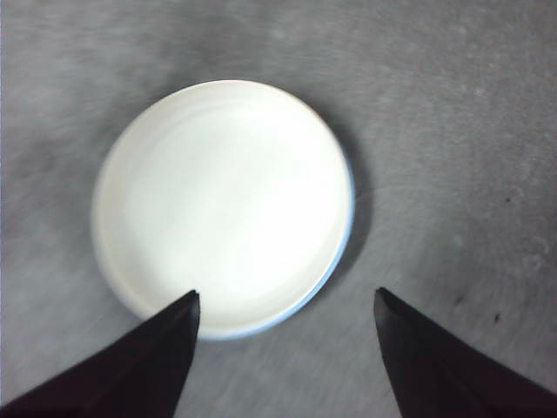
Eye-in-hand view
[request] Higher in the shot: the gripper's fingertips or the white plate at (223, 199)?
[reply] the white plate at (223, 199)
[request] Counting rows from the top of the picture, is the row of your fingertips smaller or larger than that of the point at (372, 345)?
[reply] smaller
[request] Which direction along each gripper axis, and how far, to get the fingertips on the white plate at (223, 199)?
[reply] left: 52 millimeters, then down: 40 millimeters, then forward: 203 millimeters
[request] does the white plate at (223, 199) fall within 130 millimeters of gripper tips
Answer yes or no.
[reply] no
